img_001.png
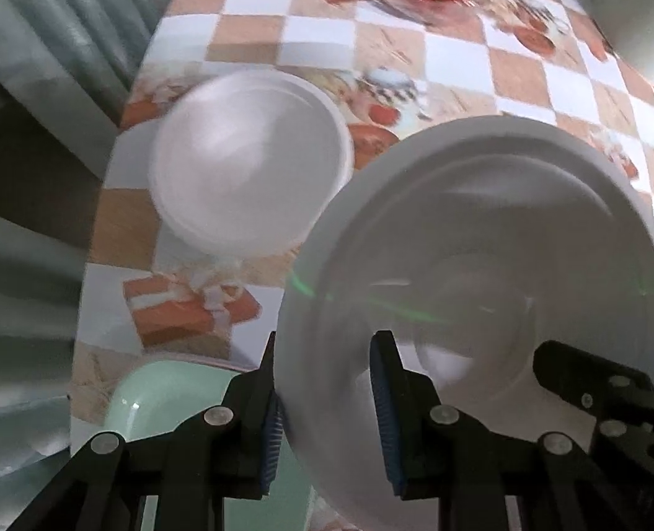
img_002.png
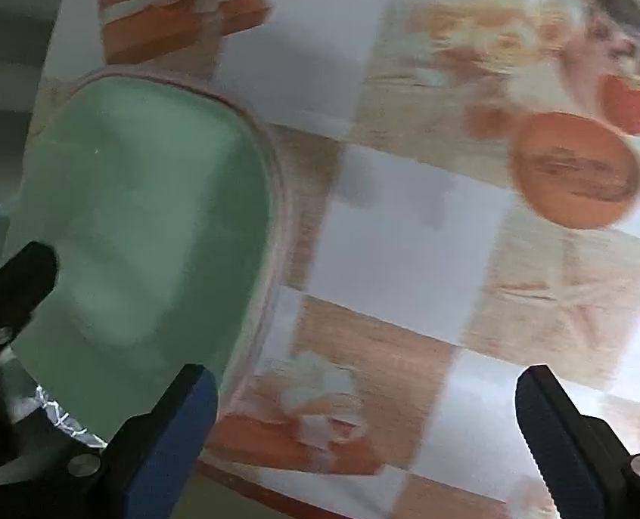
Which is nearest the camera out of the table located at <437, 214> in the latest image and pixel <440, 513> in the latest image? The table located at <437, 214> in the latest image
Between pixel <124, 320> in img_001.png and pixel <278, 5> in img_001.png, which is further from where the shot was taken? Pixel <278, 5> in img_001.png
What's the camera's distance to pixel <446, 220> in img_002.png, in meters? 0.163 m
